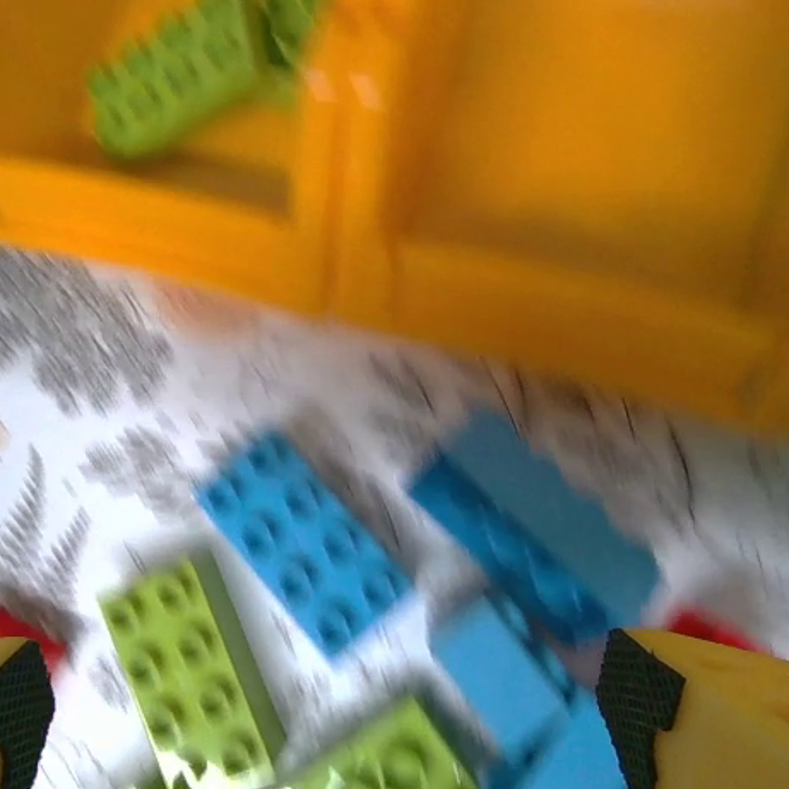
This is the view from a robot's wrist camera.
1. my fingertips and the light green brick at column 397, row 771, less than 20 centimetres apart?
yes
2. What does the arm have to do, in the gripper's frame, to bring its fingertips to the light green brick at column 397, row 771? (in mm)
right: 22 millimetres, down: 97 millimetres, forward: 55 millimetres
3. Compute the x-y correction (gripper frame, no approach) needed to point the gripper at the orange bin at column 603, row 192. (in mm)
right: 86 millimetres, up: 47 millimetres
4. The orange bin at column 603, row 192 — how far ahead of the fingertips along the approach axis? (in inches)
5.5 inches
